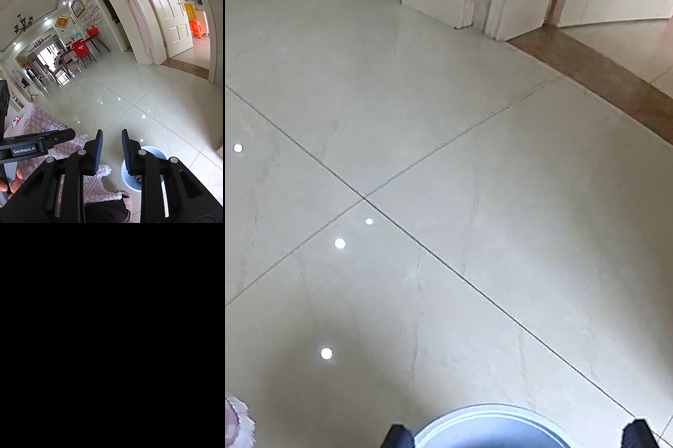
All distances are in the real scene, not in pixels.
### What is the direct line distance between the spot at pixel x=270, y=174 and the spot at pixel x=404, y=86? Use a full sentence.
The 3D distance between the spot at pixel x=270, y=174 and the spot at pixel x=404, y=86 comes to 462 mm.

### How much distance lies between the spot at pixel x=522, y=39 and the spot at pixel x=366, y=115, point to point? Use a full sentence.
The real-world distance between the spot at pixel x=522, y=39 and the spot at pixel x=366, y=115 is approximately 691 mm.

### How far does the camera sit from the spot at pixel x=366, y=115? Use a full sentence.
In this image, the depth of the spot at pixel x=366, y=115 is roughly 1208 mm.

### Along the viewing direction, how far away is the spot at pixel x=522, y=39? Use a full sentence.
Looking through the camera, the spot at pixel x=522, y=39 is about 1576 mm away.

